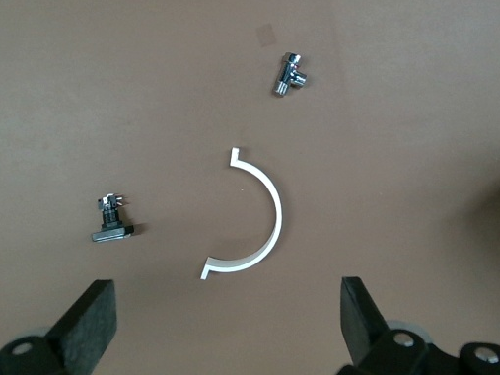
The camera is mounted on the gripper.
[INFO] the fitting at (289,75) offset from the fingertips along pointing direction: 38.2 cm.
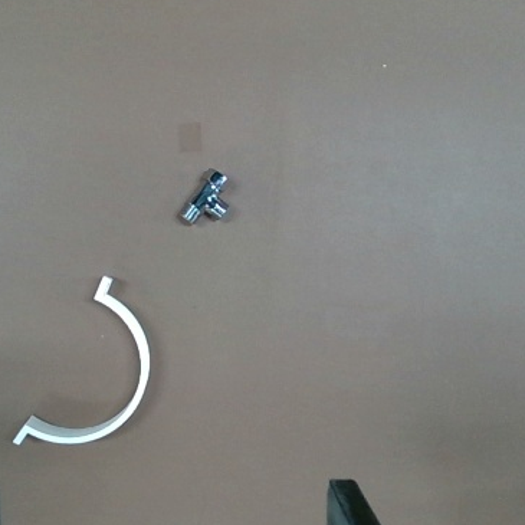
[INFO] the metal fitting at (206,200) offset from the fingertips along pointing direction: 41.1 cm.
